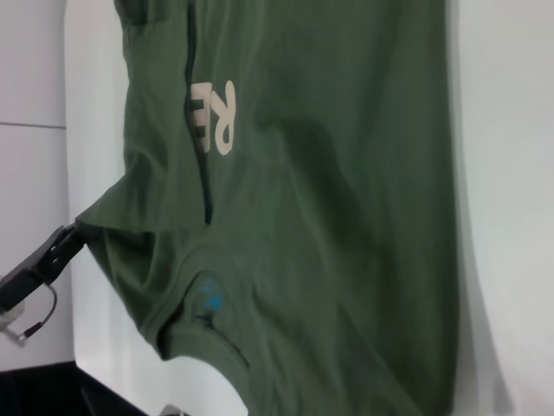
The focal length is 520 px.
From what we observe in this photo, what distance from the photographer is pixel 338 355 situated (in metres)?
0.276

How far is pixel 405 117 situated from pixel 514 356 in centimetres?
10.8

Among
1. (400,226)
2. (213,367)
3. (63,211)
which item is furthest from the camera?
(63,211)

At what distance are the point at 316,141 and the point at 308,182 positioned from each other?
23 mm

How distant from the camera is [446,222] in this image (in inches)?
8.73

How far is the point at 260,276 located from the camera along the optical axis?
34.6 cm

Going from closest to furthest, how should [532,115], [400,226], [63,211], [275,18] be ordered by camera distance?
[532,115]
[400,226]
[275,18]
[63,211]

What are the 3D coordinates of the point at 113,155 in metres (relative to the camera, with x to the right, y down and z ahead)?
(-0.201, -0.067, 0.631)

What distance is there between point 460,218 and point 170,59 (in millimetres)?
324

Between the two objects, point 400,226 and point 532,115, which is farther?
point 400,226

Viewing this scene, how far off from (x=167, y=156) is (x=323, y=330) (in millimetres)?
245

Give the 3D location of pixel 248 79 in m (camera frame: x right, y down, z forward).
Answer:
(-0.022, -0.087, 0.347)

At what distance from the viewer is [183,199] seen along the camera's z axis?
0.441 m

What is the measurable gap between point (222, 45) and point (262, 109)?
8.2 cm

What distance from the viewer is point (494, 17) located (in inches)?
7.94

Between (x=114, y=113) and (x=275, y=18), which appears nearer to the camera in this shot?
(x=275, y=18)

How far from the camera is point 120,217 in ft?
1.670

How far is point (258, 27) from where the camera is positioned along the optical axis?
337 mm

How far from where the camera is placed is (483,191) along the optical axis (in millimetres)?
209

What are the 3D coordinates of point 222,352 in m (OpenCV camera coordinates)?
(-0.045, 0.107, 0.399)

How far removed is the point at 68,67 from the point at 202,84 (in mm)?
529

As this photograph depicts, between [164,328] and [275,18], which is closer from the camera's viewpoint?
[275,18]

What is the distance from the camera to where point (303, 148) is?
29.2 cm
